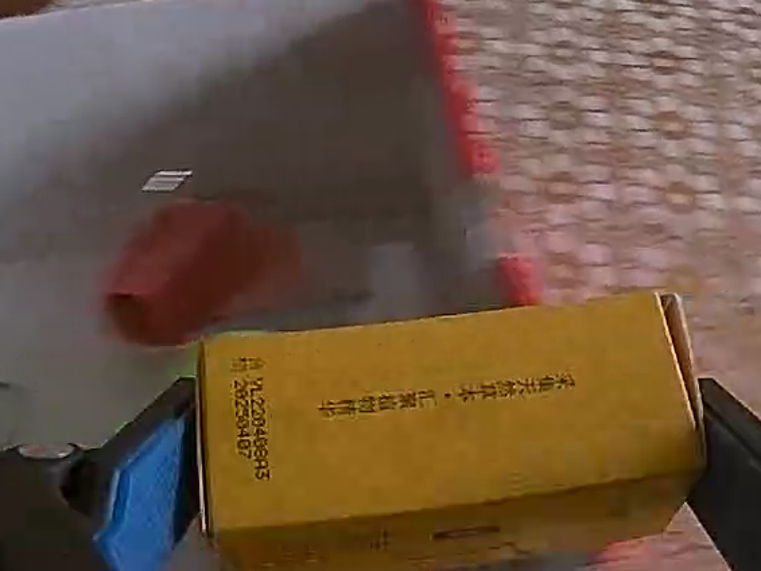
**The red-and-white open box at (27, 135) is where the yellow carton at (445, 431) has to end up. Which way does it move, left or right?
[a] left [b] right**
[a]

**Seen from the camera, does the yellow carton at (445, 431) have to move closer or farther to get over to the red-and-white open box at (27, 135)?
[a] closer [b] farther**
[b]

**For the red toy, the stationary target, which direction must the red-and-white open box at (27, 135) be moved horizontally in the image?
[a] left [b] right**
[b]

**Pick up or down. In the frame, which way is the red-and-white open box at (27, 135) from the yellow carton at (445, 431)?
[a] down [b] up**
[b]

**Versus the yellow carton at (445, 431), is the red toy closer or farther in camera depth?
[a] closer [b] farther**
[b]

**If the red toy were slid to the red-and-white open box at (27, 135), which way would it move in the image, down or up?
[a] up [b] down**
[a]

